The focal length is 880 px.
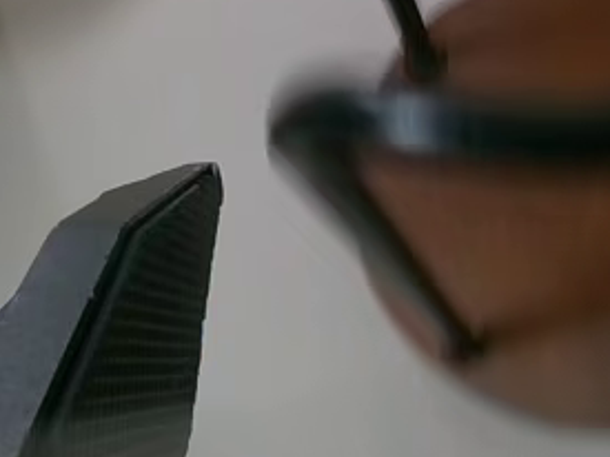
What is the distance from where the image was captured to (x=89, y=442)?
2.70 inches

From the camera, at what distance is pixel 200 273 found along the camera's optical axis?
0.314ft

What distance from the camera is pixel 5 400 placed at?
0.214 ft

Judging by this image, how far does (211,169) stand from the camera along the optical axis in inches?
3.91

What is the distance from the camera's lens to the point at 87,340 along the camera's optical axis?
6.8 cm

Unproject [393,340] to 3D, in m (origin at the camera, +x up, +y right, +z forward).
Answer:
(-0.021, 0.018, 0.173)

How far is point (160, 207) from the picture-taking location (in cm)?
8.5

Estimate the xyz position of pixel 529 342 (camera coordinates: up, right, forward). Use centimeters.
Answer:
(-2.2, 4.3, 16.9)

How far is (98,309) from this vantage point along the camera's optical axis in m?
0.070

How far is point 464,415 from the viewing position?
16.8cm

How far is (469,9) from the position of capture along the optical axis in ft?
0.620
